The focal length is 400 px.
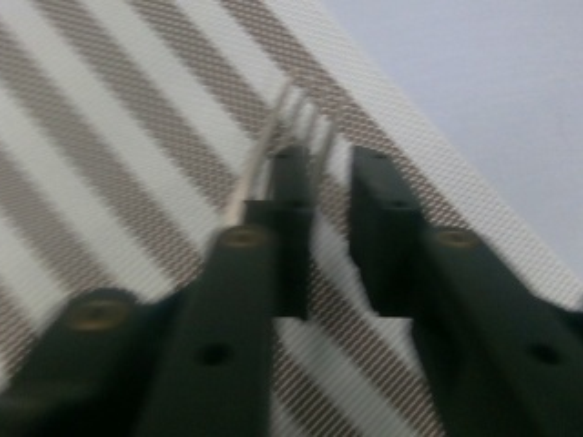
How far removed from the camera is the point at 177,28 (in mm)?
127

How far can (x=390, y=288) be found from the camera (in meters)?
0.08

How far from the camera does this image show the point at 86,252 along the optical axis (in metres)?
0.11

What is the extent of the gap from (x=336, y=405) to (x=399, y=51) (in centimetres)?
11.5

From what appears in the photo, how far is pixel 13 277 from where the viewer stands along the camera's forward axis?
0.11 meters

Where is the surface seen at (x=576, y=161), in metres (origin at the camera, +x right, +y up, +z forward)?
(0.098, 0.020, 0.132)

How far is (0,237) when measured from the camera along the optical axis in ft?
0.36

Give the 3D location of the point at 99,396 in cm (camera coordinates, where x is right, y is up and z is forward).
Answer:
(-2.4, -2.2, 4.9)

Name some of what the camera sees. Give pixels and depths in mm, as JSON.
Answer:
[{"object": "metal fork", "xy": [266, 141], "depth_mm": 123}]

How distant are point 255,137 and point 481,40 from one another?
0.09m

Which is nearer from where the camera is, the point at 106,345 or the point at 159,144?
the point at 106,345

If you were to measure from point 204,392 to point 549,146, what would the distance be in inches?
5.45

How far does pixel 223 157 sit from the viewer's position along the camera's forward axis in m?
0.12

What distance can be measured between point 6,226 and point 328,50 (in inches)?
4.35

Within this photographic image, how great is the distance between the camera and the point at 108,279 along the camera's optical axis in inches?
4.36

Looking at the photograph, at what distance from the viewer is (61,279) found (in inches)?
4.31

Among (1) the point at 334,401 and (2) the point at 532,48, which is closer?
(1) the point at 334,401

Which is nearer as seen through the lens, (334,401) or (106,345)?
(106,345)
